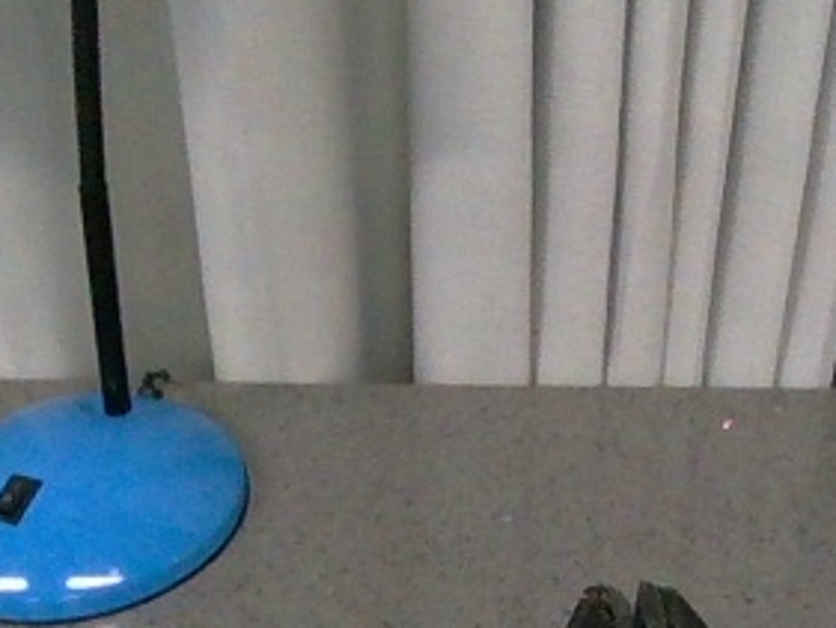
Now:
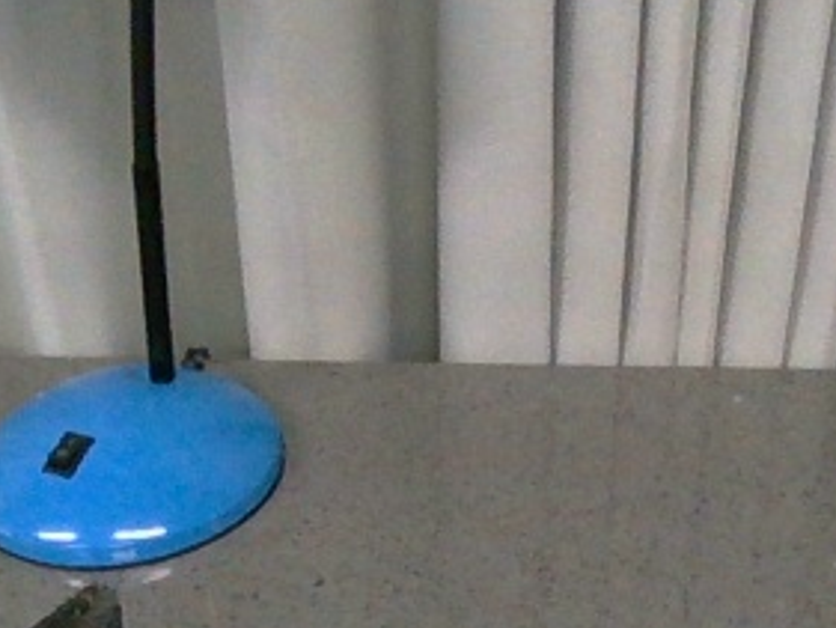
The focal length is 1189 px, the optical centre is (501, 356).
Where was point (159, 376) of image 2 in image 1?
[113, 408]
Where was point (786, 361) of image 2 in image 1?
[778, 381]
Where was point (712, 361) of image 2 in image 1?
[700, 382]
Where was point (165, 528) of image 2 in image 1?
[121, 575]
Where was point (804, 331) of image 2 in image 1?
[797, 350]
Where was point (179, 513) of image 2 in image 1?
[137, 558]
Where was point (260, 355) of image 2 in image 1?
[224, 377]
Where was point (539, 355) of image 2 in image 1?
[518, 376]
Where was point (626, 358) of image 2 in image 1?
[610, 379]
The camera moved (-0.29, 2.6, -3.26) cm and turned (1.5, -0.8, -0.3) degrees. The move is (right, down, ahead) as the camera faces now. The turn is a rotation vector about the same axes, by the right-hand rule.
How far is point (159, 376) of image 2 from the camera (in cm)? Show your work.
Match in image 1: (113, 408)
Lens distortion: small
With the camera's turn undone = (113, 408) rotated by (-1.5, 0.8, 0.3) degrees = (130, 437)
Shift in y = 437 - 376 = 61 px
Pixels from centre = 437 - 356 = 81 px
Depth = (focal length * move down - pixels from centre * move ahead) / shift = (1189 * 2.6 - 81 * (-3.26)) / 61 = (3091.4 - (-264.06)) / 61 = 3355.46 / 61 = 55.0 cm
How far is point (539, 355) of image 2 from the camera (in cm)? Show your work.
Match in image 1: (518, 376)
Lens distortion: small
With the camera's turn undone = (518, 376) rotated by (-1.5, 0.8, 0.3) degrees = (534, 407)
Shift in y = 407 - 355 = 52 px
Pixels from centre = 407 - 356 = 51 px
Depth = (focal length * move down - pixels from centre * move ahead) / shift = (1189 * 2.6 - 51 * (-3.26)) / 52 = (3091.4 - (-166.26)) / 52 = 3257.66 / 52 = 62.6 cm
